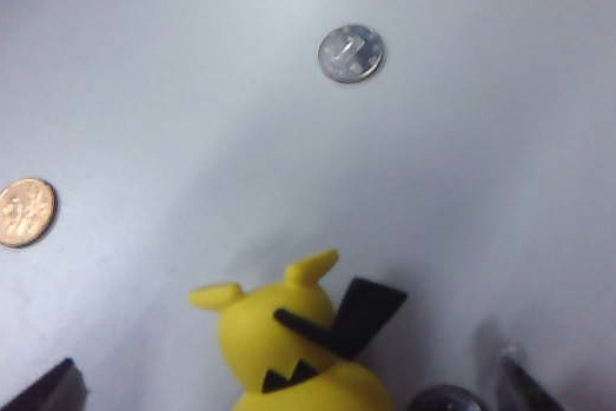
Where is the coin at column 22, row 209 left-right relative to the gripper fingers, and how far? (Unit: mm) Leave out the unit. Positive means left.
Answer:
82
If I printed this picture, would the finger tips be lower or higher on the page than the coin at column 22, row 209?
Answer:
Lower.
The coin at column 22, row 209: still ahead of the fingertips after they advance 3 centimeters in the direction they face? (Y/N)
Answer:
Y.
